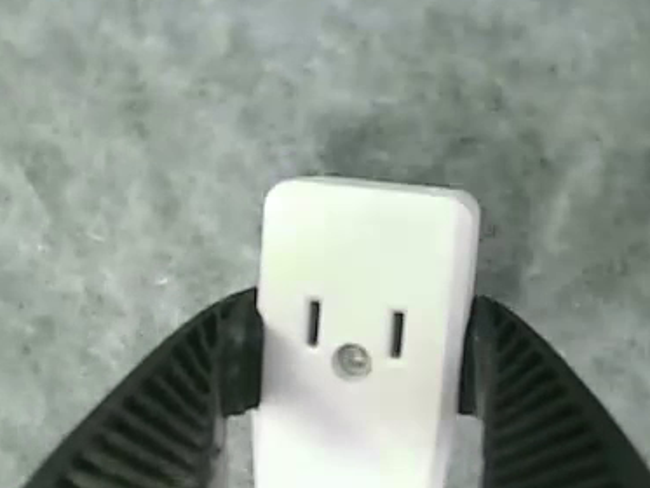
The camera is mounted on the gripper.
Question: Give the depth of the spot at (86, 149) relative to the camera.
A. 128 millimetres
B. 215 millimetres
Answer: A

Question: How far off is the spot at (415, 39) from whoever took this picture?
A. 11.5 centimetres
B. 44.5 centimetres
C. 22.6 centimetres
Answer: A

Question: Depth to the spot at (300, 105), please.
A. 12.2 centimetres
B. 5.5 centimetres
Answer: A

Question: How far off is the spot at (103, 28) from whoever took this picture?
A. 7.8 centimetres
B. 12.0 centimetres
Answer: B

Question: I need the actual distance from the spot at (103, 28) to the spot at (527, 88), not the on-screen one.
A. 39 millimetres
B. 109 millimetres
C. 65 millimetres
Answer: C

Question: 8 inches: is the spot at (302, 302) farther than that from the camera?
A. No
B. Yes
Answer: A

